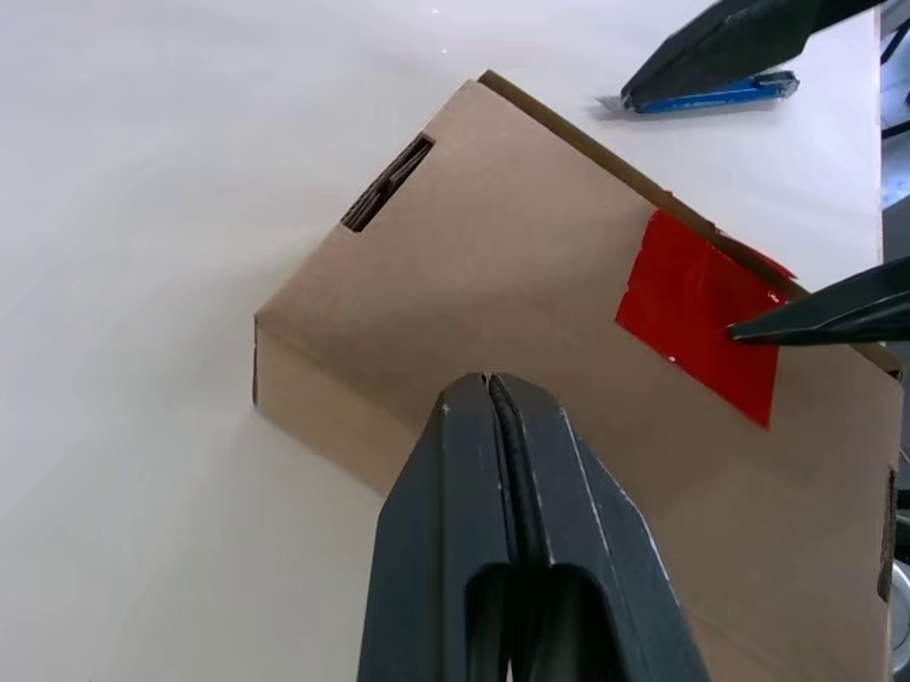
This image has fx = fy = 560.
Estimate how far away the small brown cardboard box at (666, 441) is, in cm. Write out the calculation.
True size ~ 12.6 cm
Edges: (344, 219), (886, 593)
Size in the image = sqrt((886 - 344)**2 + (593 - 219)**2) = 659 px
Distance from the camera = focal length * true size / size in the image = 560 * 12.6 / 659 = 10.7 cm
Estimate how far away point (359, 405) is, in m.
0.096
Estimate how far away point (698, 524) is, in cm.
10.0
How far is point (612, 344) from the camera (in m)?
0.113
